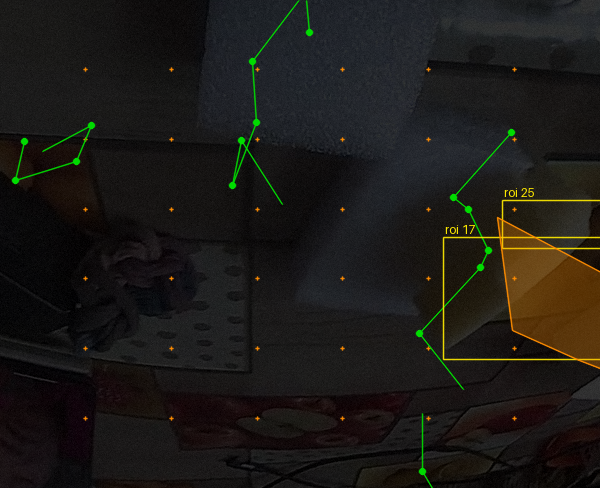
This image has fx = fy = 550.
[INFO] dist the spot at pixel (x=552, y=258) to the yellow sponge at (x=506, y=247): 15 mm
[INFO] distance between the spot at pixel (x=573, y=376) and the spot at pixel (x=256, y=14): 270 mm
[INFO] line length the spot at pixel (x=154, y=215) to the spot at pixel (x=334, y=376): 163 mm
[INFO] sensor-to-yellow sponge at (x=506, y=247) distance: 153 mm
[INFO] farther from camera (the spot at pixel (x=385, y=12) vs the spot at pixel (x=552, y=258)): the spot at pixel (x=552, y=258)
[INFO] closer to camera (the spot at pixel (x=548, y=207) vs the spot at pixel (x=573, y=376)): the spot at pixel (x=548, y=207)
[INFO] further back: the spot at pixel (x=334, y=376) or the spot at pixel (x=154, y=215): the spot at pixel (x=334, y=376)
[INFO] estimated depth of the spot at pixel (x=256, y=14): 108 mm
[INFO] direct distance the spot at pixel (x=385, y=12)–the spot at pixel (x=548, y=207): 79 mm
